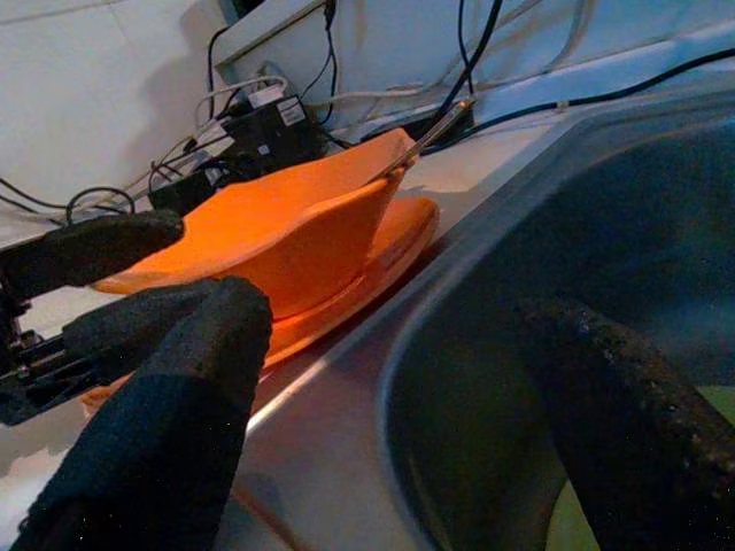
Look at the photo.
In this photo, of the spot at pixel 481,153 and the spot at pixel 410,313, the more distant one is the spot at pixel 481,153.
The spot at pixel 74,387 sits 17cm from the camera.
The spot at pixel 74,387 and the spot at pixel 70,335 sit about 2cm from each other.
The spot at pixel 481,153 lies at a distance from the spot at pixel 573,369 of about 38cm.
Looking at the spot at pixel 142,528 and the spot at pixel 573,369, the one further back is the spot at pixel 573,369.
